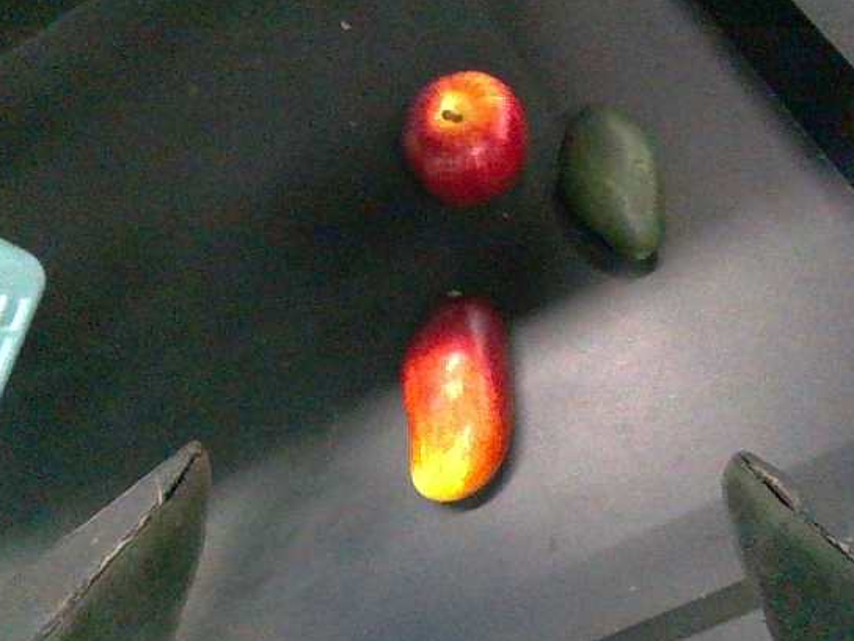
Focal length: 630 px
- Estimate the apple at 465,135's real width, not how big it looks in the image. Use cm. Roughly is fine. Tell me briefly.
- Just about 8cm.
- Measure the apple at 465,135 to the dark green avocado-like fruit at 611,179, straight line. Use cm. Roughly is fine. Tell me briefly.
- Approximately 9cm.
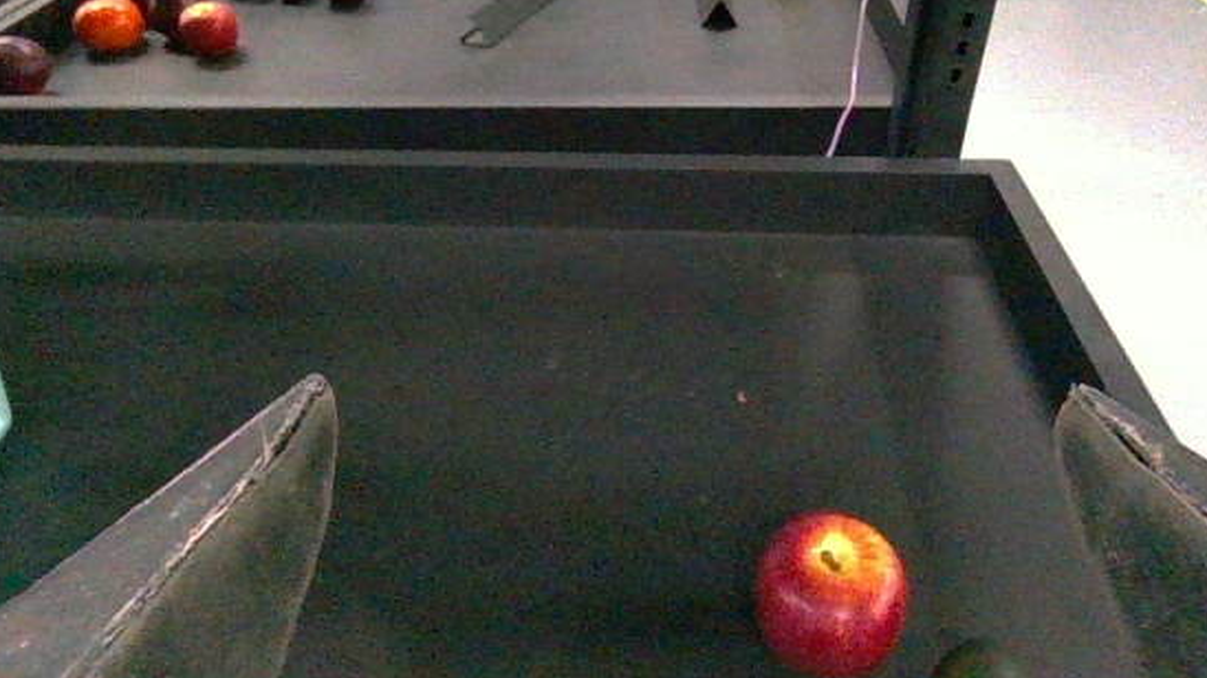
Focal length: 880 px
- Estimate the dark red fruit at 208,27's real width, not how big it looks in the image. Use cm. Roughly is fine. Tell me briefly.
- Just about 8cm.
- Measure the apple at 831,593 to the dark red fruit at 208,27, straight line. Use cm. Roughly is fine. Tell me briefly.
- Approximately 108cm.
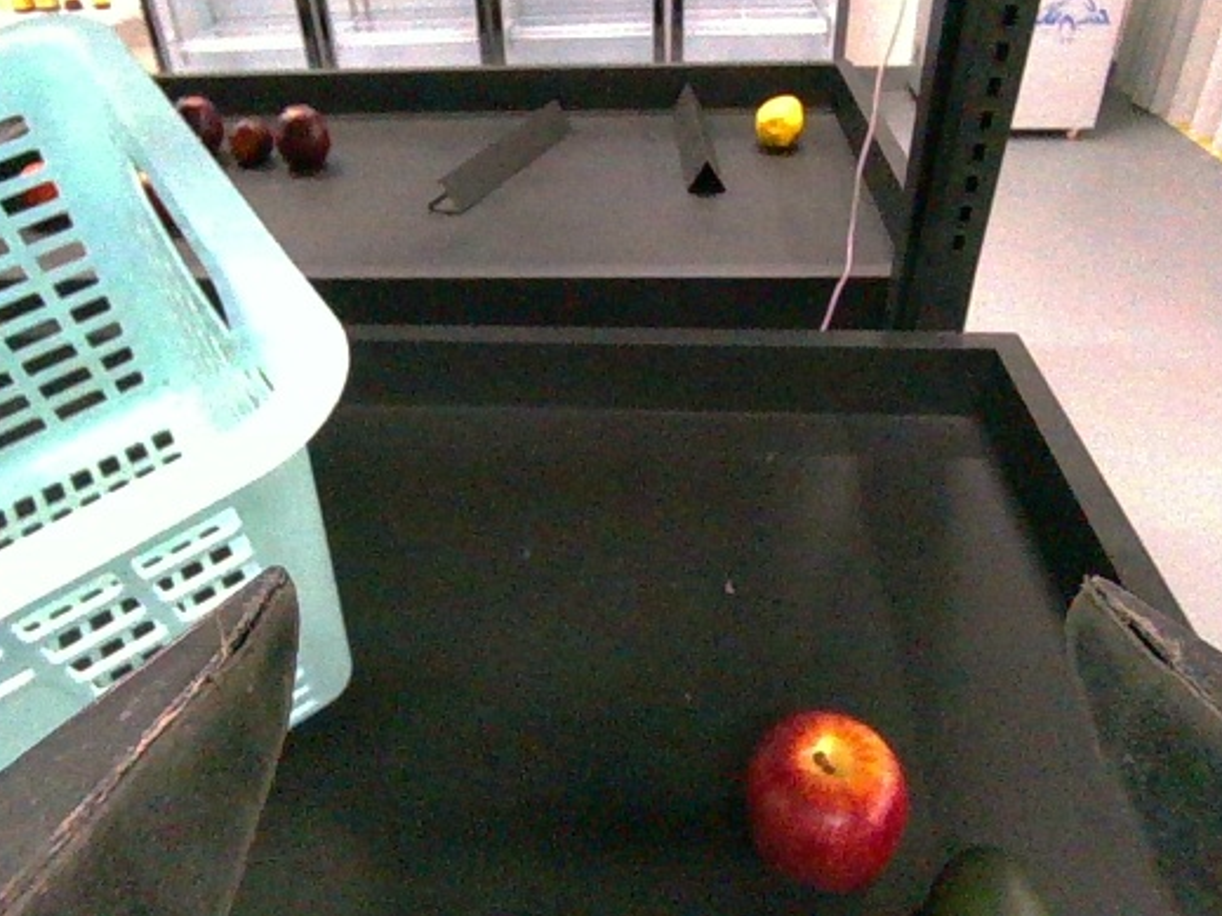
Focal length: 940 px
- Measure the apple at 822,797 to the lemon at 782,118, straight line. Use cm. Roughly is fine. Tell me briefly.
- Approximately 106cm.
